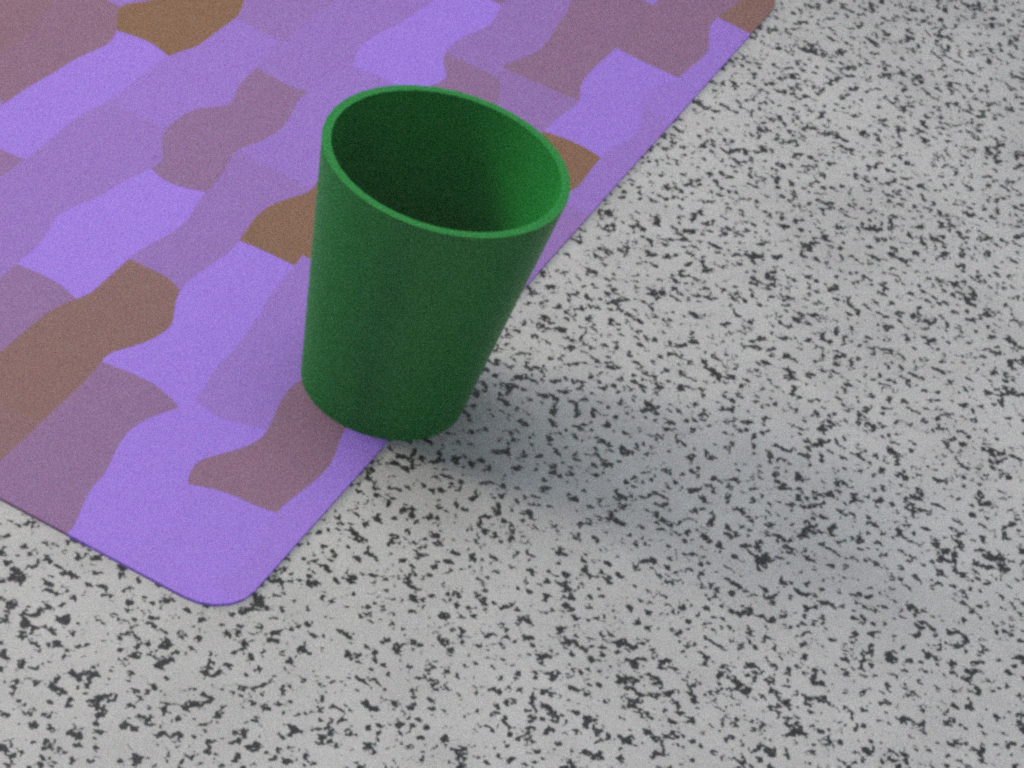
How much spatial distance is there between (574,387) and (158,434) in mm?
156

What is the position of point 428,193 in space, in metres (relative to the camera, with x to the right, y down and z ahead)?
(-0.028, -0.064, 0.891)

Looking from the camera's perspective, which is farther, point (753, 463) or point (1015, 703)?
point (753, 463)

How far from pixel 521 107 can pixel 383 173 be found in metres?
0.185

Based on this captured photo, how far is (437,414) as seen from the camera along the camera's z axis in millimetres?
877

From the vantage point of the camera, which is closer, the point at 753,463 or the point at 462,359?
the point at 462,359

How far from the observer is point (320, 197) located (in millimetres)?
839

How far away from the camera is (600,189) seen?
1025mm

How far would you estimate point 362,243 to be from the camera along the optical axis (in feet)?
2.705

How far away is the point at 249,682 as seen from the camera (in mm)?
781

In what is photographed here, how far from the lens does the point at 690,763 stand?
800 millimetres

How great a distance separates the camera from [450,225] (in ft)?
2.936

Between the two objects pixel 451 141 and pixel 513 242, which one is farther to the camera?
pixel 451 141

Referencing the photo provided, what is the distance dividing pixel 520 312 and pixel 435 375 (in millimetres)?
101

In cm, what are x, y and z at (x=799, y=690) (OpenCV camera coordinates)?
(9.1, 9.7, 83.7)

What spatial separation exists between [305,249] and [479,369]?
10.6cm

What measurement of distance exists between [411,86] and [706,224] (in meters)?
0.195

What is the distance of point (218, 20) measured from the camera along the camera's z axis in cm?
105.0

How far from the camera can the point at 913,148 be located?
1110 millimetres

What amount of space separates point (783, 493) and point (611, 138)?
20.5cm

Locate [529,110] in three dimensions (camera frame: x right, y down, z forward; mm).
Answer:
(7, -110, 1056)
